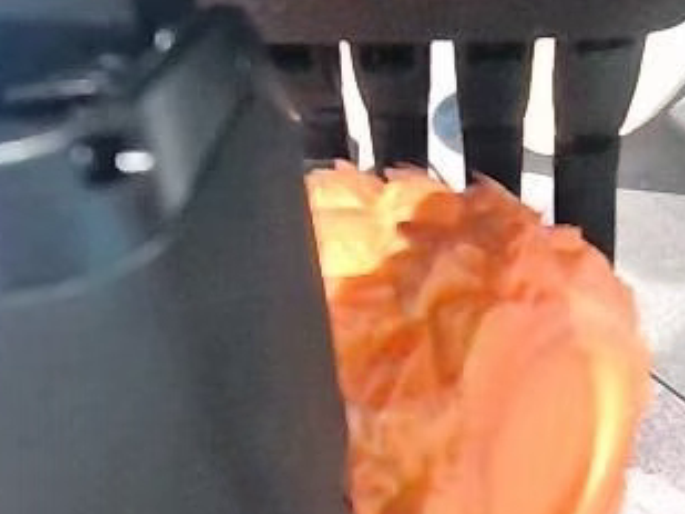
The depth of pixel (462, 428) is 88 mm.
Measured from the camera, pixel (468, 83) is 127 mm away.
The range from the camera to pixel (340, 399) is 70 mm.
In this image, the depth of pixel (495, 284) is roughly 101 mm.
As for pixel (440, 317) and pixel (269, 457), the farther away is pixel (440, 317).
